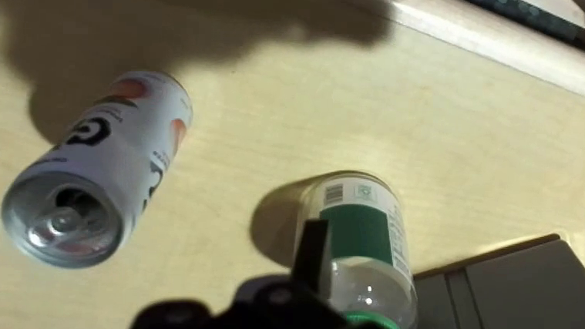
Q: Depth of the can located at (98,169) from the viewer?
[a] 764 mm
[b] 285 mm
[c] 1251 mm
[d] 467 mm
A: [b] 285 mm
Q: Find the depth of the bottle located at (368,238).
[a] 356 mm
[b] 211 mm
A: [a] 356 mm
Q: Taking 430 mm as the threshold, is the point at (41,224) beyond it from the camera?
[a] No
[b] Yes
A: [a] No
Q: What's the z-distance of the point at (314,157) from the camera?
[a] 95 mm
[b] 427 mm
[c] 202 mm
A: [b] 427 mm
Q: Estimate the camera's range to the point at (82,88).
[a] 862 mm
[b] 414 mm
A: [b] 414 mm
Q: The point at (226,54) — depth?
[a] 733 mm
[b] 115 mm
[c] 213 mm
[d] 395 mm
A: [d] 395 mm
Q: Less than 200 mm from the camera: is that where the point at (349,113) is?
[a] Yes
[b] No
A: [b] No
